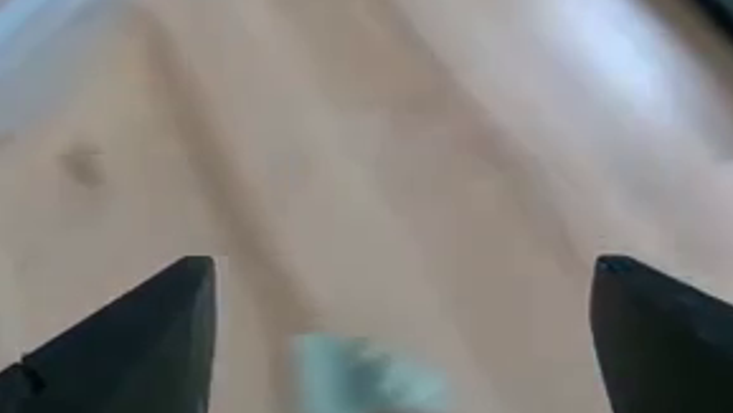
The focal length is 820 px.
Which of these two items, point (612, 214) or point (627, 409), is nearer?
point (627, 409)

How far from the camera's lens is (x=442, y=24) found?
34.9 cm

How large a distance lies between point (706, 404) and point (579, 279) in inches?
8.17

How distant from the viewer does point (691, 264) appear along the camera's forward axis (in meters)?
0.30

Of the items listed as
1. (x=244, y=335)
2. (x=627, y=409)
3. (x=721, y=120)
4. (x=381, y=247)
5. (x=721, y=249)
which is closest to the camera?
(x=627, y=409)

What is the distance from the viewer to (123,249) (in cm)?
26.6

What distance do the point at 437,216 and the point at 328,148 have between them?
0.155 feet

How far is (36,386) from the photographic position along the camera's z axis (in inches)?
2.73

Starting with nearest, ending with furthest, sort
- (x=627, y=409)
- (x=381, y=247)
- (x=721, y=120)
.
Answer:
(x=627, y=409), (x=381, y=247), (x=721, y=120)

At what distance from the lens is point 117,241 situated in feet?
0.88

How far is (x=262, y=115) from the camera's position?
307mm

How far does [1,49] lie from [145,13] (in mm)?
57

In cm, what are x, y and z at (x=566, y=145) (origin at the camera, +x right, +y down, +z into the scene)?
(7.7, -2.4, 32.1)

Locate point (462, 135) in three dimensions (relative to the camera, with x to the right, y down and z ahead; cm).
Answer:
(3.6, -2.7, 31.6)

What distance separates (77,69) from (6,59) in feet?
0.09

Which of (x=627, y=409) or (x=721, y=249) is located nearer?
(x=627, y=409)

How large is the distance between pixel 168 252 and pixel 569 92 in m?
0.17

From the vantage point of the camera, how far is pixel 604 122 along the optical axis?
0.33 metres

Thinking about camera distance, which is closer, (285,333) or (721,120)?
(285,333)

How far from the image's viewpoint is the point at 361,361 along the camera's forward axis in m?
0.26

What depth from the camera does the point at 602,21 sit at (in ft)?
1.20

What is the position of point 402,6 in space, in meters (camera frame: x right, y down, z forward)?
(0.015, -0.086, 0.352)

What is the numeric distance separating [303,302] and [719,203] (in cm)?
16.5
